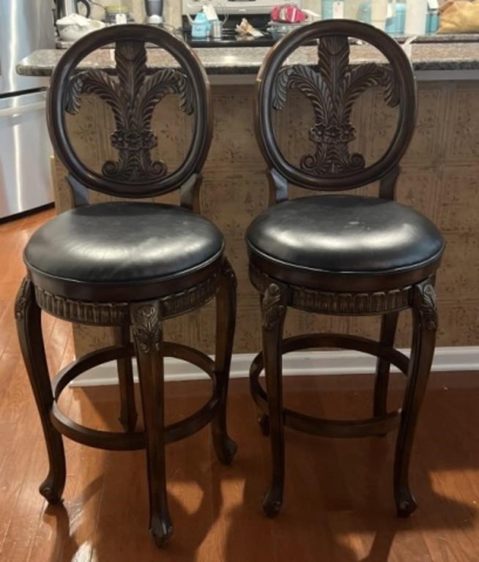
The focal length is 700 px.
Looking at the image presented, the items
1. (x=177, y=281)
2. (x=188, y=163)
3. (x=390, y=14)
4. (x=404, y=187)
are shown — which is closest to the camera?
(x=177, y=281)

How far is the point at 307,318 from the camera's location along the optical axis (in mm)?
2137

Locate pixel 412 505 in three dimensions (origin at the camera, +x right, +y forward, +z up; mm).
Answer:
(397, 1601, -515)

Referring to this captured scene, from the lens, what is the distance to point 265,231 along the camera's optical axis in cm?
148

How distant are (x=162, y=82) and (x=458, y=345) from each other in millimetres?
1252

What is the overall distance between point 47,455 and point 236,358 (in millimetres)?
635

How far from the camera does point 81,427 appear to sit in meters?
1.50

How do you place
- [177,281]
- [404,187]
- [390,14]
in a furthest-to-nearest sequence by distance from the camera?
1. [390,14]
2. [404,187]
3. [177,281]

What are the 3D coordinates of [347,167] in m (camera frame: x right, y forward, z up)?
(0.26, 1.70, 0.28)

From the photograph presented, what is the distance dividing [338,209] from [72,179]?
62 cm

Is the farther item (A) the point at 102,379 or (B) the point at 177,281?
(A) the point at 102,379

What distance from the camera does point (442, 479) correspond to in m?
1.73

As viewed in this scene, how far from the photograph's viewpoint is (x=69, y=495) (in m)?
1.67

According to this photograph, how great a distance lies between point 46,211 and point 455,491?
2.85 m

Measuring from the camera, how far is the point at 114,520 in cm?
159

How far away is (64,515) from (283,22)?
3178 mm

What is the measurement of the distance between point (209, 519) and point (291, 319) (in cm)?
72

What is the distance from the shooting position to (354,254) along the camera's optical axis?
1.36 meters

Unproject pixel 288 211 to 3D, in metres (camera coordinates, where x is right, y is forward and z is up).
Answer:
(0.11, 1.55, 0.15)

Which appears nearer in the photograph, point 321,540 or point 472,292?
point 321,540

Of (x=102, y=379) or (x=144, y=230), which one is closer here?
(x=144, y=230)

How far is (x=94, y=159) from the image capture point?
1.92 metres

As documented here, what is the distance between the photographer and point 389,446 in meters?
1.85
